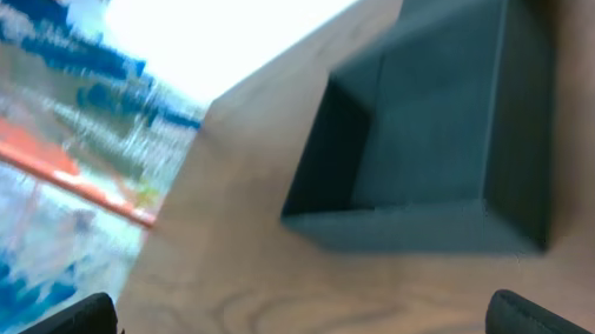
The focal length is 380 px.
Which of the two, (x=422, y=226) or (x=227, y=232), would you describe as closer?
(x=422, y=226)

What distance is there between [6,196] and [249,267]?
0.682 meters

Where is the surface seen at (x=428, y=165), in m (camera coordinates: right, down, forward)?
(0.123, -0.001, 0.359)

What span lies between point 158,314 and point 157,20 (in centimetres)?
71.7

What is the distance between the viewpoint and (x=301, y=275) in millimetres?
420

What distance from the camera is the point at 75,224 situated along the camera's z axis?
0.910 m

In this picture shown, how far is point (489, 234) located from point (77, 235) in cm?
94.5

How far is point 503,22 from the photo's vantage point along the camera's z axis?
0.868 feet

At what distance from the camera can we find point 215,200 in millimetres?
723

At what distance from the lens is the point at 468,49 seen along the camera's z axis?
0.340 metres

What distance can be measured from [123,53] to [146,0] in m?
0.176

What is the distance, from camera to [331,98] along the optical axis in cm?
42.9

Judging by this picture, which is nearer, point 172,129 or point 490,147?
point 490,147

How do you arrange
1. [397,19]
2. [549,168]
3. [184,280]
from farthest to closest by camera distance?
[184,280]
[397,19]
[549,168]

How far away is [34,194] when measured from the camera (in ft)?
2.875

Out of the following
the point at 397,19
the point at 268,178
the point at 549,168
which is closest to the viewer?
the point at 549,168

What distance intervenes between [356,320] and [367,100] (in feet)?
0.802

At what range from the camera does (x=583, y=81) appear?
0.284 metres

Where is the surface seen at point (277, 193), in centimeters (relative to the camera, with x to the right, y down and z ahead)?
(-2.9, 3.9, 55.4)

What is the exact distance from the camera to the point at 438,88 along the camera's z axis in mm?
395

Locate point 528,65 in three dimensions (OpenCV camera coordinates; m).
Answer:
(0.166, -0.073, 0.277)

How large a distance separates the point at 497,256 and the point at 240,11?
75.5 cm

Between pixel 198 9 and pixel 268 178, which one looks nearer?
pixel 268 178
